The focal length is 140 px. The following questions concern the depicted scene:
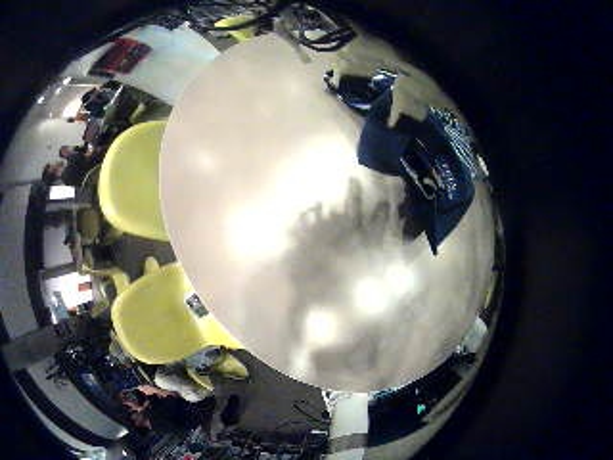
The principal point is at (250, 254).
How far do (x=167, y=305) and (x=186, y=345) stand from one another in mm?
230

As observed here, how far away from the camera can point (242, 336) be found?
0.220m

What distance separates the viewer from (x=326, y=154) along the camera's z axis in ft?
0.436

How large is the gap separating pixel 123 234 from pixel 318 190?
2871 millimetres

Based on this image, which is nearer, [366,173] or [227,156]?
[366,173]

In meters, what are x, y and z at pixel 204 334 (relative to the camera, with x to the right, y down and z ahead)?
(-0.248, 0.436, 0.707)

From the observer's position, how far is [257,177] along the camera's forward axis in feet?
0.561

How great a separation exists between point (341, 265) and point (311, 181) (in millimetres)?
104

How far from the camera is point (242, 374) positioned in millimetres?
1205

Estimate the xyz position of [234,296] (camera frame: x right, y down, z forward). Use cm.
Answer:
(-2.2, 6.2, 21.2)

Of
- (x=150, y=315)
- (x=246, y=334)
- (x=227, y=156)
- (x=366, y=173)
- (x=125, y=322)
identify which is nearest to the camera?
(x=366, y=173)

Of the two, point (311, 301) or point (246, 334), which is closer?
point (311, 301)

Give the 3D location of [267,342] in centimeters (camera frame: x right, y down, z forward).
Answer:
(2.8, 13.6, 20.3)

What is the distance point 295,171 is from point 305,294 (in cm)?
15.1

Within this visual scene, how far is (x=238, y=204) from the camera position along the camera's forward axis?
0.614 feet

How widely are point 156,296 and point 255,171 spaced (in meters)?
0.685

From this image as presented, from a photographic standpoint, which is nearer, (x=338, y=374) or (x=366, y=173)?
(x=366, y=173)

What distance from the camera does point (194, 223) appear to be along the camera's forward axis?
22.2 centimetres

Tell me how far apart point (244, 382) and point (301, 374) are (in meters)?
1.645

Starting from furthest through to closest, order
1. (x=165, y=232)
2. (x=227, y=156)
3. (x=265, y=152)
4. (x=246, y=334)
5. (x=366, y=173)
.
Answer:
(x=165, y=232), (x=246, y=334), (x=227, y=156), (x=265, y=152), (x=366, y=173)

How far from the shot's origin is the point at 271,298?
0.189m

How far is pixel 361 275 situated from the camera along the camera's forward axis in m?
0.140

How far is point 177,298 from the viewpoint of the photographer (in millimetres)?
693
